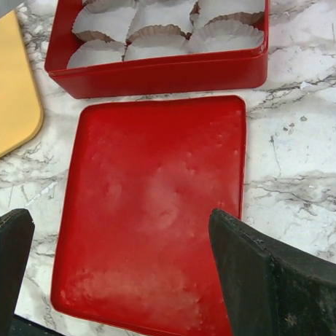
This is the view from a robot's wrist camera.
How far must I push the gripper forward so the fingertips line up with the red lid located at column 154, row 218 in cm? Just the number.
10.4
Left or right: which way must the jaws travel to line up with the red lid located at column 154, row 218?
right
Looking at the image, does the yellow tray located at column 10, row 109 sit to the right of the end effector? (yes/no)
no
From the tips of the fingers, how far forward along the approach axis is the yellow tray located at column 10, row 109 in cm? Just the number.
29.5
